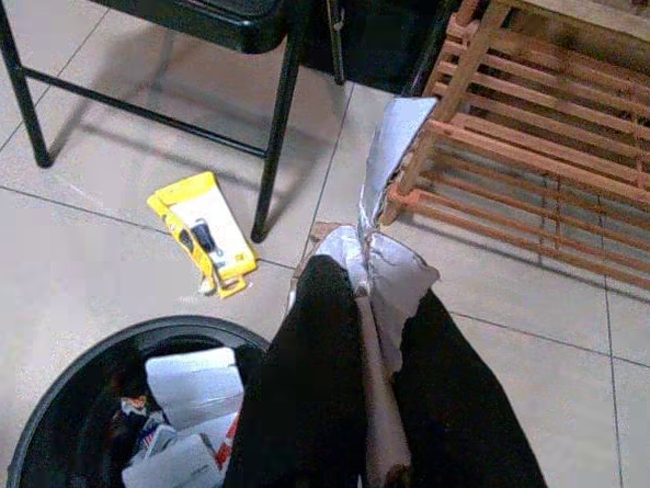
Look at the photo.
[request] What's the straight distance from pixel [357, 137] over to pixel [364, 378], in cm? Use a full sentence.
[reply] The vector from pixel [357, 137] to pixel [364, 378] has a length of 81.1 centimetres.
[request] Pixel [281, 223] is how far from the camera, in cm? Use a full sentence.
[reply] The estimated depth of pixel [281, 223] from the camera is 75.0 centimetres.
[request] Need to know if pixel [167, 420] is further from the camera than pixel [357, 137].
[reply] no
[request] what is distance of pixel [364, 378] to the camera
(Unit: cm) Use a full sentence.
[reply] By my estimate, pixel [364, 378] is 6.4 centimetres from the camera.
